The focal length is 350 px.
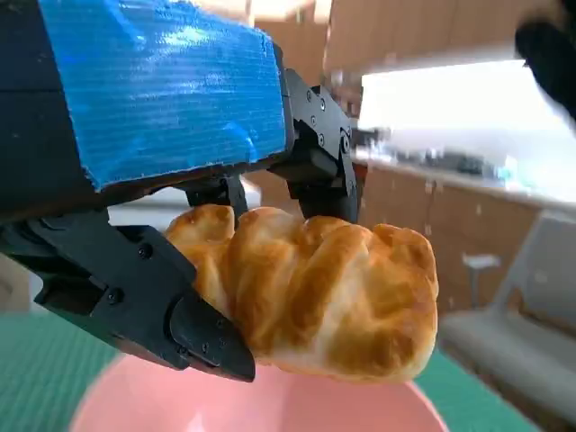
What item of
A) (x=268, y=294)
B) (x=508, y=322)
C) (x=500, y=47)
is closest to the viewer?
(x=268, y=294)

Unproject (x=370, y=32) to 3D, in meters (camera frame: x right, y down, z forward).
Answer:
(0.646, -1.435, 2.712)

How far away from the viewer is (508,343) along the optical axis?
113.0 centimetres

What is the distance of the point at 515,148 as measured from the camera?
1851mm

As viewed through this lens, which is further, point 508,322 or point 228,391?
point 508,322

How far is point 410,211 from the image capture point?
2.155 meters

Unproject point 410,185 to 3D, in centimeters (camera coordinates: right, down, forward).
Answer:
(76.6, -20.1, 218.0)

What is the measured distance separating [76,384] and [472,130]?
7.596 ft

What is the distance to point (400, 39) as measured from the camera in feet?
8.007

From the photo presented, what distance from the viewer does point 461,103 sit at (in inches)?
85.96

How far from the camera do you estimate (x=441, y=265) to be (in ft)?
6.317

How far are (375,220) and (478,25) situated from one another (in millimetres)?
1270

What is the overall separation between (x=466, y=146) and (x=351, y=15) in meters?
1.573

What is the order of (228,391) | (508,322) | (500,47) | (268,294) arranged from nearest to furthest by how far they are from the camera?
(268,294) → (228,391) → (508,322) → (500,47)

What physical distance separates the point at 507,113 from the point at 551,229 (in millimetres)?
896

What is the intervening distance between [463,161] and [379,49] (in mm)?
1126

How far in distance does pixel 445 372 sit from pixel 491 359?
0.837 meters

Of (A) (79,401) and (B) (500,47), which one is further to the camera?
(B) (500,47)

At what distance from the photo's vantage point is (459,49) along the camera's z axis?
2035mm

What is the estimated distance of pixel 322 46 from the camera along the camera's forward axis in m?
3.292

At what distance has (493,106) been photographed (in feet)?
6.508

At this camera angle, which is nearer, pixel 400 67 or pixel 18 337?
pixel 18 337

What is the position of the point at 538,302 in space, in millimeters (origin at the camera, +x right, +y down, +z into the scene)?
(950, 319, 1319)
